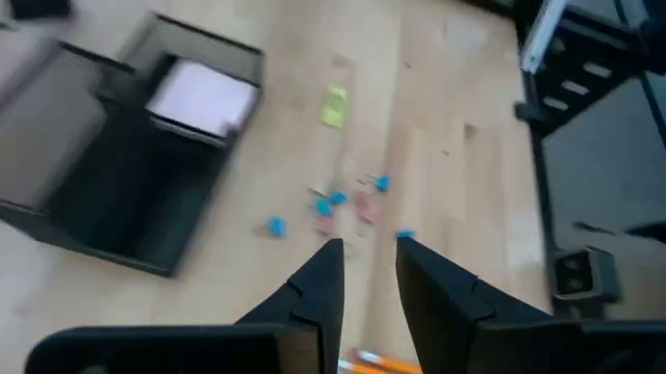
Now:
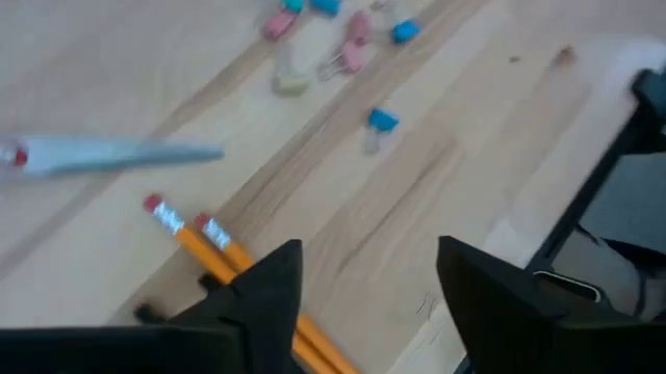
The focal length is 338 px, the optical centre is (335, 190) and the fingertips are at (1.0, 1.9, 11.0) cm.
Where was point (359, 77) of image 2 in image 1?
[378, 222]
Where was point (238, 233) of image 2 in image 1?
[379, 349]
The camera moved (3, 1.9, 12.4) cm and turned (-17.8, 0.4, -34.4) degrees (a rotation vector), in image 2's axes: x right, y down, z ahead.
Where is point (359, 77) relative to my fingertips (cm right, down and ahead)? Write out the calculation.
In image 1: (378, 222)
Lens distortion: small
Corrected for the turn = (378, 222) rotated by (17.8, -0.4, 34.4) degrees = (381, 141)
Shift in y = 141 - 77 = 64 px
Pixels from centre = 141 - 190 = -49 px
Depth = (focal length * move down - pixels from centre * move ahead) / shift = (338 * 1.9 - (-49) * 12.4) / 64 = (642.2 - (-607.6)) / 64 = 1249.8 / 64 = 19.5 cm
Right of the camera = (x - centre x) * depth / focal length = (359 - 335) * 19.5 / 338 = 1.4 cm
Down from the camera = (y - centre y) * depth / focal length = (77 - 190) * 19.5 / 338 = -6.5 cm
From the fingertips = (right, down, depth) - fingertips = (1.4, -6.5, 19.5) - (1.0, 1.9, 11.0) = (0.4, -8.4, 8.5) cm
Between the fingers? no
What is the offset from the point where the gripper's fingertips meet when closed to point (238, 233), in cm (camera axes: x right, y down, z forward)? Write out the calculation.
In image 1: (379, 349)
Lens distortion: small
Corrected for the turn = (379, 349) rotated by (17.8, -0.4, 34.4) degrees = (313, 236)
Shift in x = 313 - 238 = 75 px
Pixels from centre = 313 - 335 = -22 px
Depth = (focal length * move right - pixels from centre * move ahead) / shift = (338 * 3 - (-22) * 12.4) / 75 = (1014 - (-272.8)) / 75 = 1286.8 / 75 = 17.2 cm
Right of the camera = (x - centre x) * depth / focal length = (238 - 335) * 17.2 / 338 = -4.9 cm
Down from the camera = (y - centre y) * depth / focal length = (233 - 190) * 17.2 / 338 = 2.2 cm
From the fingertips = (right, down, depth) - fingertips = (-4.9, 2.2, 17.2) - (1.0, 1.9, 11.0) = (-5.9, 0.3, 6.2) cm
Between the fingers? no
